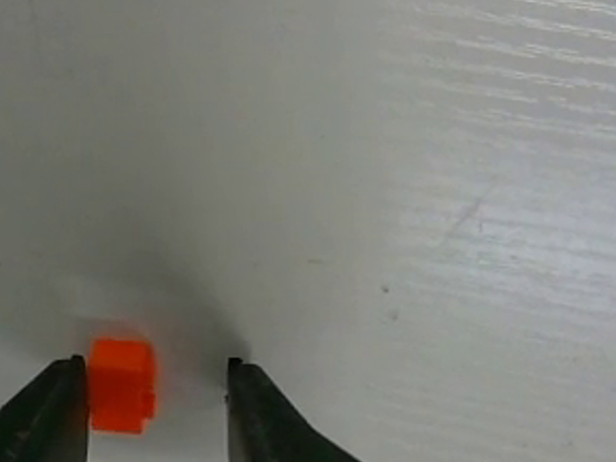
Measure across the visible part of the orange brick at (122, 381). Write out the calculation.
True size ≈ 1.7 cm
Edges: (122, 339), (122, 433)
Apparent size = 433 - 339 = 94 px
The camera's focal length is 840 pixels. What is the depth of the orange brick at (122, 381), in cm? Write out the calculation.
Distance from the camera = focal length · true size / apparent size = 840 · 1.7 / 94 = 15.2 cm
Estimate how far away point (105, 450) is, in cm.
16.5
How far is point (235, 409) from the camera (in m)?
0.124
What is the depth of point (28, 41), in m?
0.121
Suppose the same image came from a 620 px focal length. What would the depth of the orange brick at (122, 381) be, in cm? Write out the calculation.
Distance from the camera = focal length · true size / apparent size = 620 · 1.7 / 94 = 11.2 cm
